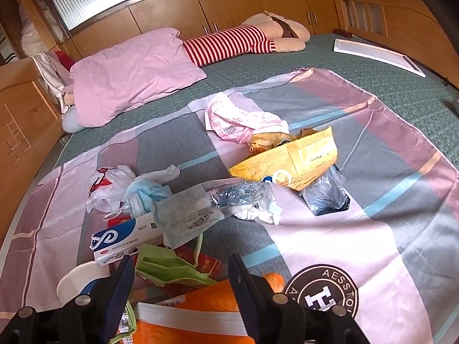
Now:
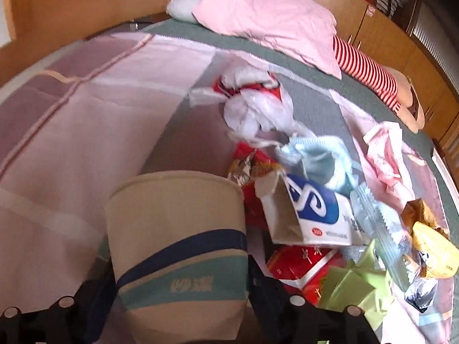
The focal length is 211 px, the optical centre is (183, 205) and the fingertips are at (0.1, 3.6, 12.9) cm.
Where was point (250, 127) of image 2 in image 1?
[115, 206]
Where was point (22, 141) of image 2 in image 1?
[26, 280]
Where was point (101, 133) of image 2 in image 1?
[56, 257]
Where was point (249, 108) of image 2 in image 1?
[101, 199]
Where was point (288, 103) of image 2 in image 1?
[121, 175]
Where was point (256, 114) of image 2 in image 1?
[107, 199]
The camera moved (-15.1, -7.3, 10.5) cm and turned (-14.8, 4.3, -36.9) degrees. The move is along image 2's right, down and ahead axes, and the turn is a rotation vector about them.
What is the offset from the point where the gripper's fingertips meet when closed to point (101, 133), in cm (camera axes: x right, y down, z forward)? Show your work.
In image 1: (56, 257)
Lens distortion: too large to triangulate
Estimated depth: about 19.0 cm
Right of the camera: about -8.1 cm
Down from the camera: about -7.2 cm
From the fingertips = (right, down, depth) - fingertips = (-8.1, -7.2, 19.0) - (0.1, 3.6, 12.9) = (-8.2, -10.8, 6.1) cm
Between the fingers? no
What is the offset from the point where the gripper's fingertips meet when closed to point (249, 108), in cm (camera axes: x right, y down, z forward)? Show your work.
In image 1: (101, 199)
Lens distortion: too large to triangulate
Estimated depth: about 17.0 cm
Right of the camera: about 6.0 cm
Down from the camera: about -8.8 cm
From the fingertips = (right, down, depth) - fingertips = (6.0, -8.8, 17.0) - (0.1, 3.6, 12.9) = (5.9, -12.4, 4.1) cm
Between the fingers? no
